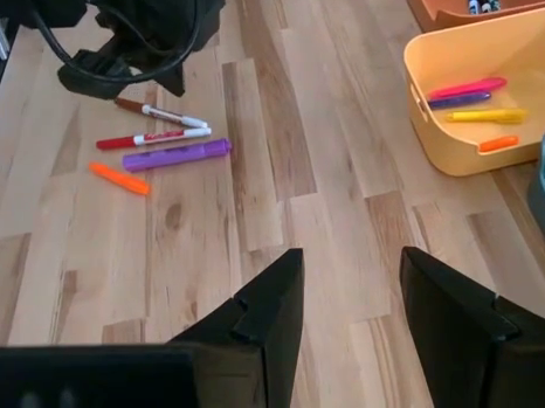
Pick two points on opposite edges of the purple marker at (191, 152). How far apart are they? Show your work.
True size: about 12.1 cm
Edge pixels: (123, 164), (230, 146)
Size in the image = sqrt((230 - 123)^2 + (164 - 146)^2) = 109 px
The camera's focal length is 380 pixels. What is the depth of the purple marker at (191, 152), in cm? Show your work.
Depth = focal length * true size / size in the image = 380 * 12.1 / 109 = 42.2 cm
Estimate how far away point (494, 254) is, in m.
0.35
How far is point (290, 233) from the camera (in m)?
0.38
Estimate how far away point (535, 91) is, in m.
0.43
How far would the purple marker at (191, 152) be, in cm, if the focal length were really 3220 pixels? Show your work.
Depth = focal length * true size / size in the image = 3220 * 12.1 / 109 = 357.4 cm
